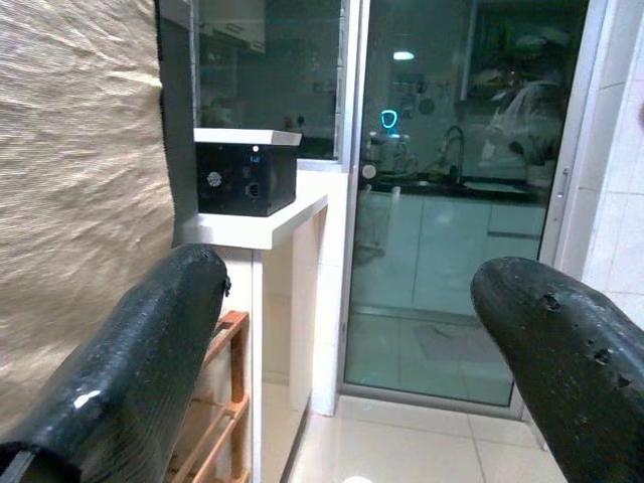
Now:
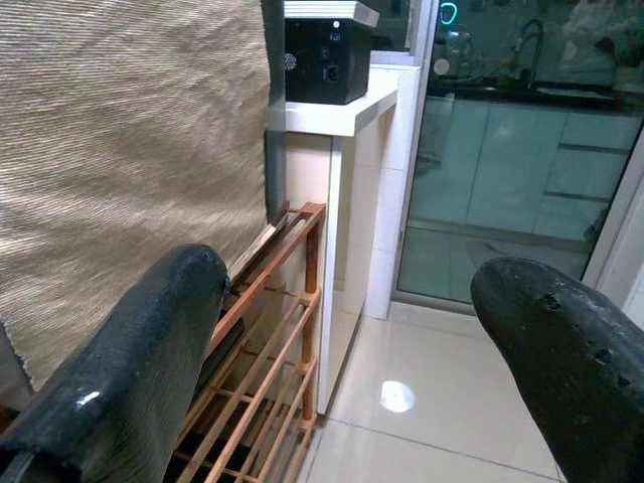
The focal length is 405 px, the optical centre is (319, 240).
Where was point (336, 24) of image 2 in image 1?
[255, 148]
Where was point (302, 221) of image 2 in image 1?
[223, 331]
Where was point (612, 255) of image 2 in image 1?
hidden
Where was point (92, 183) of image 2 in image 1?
out of view
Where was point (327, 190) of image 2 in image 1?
[250, 298]
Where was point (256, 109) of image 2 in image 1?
[158, 240]
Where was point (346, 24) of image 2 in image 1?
[265, 148]
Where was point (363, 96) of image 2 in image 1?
[292, 203]
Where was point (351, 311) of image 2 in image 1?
[296, 408]
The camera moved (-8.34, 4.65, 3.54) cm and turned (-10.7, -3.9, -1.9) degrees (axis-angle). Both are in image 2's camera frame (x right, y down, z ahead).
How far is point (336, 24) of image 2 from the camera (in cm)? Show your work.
Match in image 1: (255, 148)
Lens distortion: small
Corrected for the turn = (255, 148) rotated by (10.7, 3.9, 1.9) degrees = (284, 63)
Disparity in x = 284 − 336 = -52 px
Pixels from centre = 284 − 319 = -35 px
Depth = (focal length × move right − pixels from centre × move ahead) / disparity = (405 × (-8.34) − (-35) × 3.54) / (-52) = (-3377.7 − (-123.9)) / (-52) = -3253.8 / (-52) = 62.6 cm
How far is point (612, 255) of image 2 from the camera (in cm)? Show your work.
Match in image 1: hidden, so can't triangulate
Depth by eye ≈ 101.9 cm
